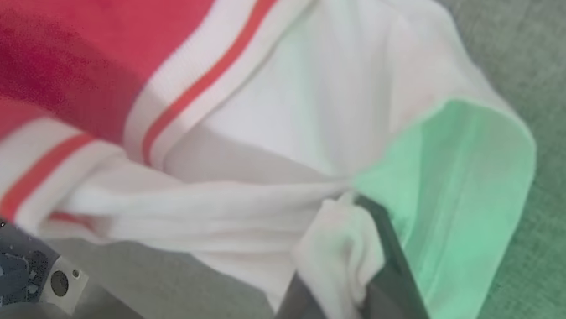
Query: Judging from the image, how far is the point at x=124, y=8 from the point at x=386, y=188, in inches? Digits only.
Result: 3
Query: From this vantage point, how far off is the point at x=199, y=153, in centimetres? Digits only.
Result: 11
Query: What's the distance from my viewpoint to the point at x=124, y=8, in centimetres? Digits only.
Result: 10
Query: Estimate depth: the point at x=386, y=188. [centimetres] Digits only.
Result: 9
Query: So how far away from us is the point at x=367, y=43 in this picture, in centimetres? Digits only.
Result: 8
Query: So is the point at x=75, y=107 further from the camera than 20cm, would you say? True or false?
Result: False.
